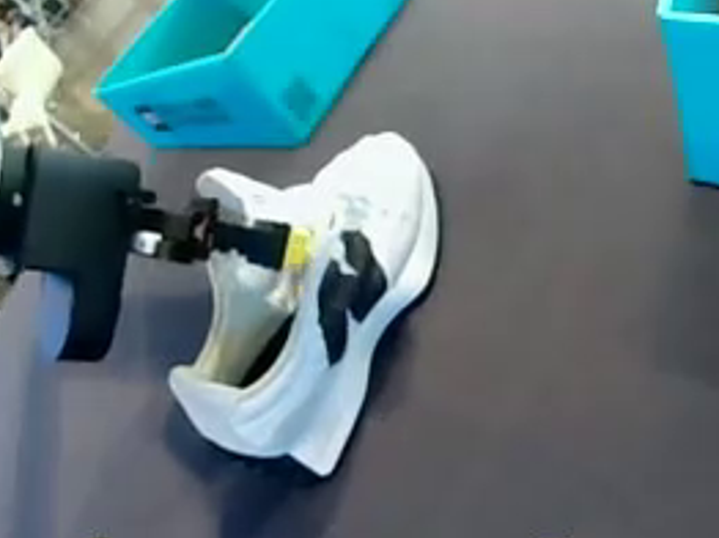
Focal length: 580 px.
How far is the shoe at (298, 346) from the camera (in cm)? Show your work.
Actual span: about 21.2 cm
Opposite edges: (282, 456), (326, 168)
Span in pixels = sqrt((326 - 282)^2 + (456 - 168)^2) = 291 px
Distance from the camera = focal length * actual span / span in pixels = 580 * 21.2 / 291 = 42.3 cm
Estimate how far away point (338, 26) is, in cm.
59.7
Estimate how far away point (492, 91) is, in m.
0.492
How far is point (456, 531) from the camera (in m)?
0.336
